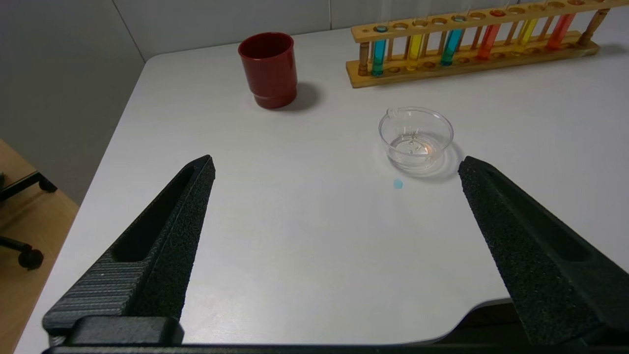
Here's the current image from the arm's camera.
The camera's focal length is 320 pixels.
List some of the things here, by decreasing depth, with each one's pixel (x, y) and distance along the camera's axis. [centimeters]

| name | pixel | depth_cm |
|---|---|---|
| wooden test tube rack | [575, 44] | 52.6 |
| test tube | [554, 42] | 51.4 |
| test tube | [376, 63] | 50.6 |
| test tube | [454, 37] | 48.4 |
| test tube | [528, 26] | 48.2 |
| test tube | [491, 31] | 48.0 |
| test tube | [422, 18] | 47.4 |
| red cup | [268, 59] | 43.3 |
| clear glass bowl | [414, 138] | 42.8 |

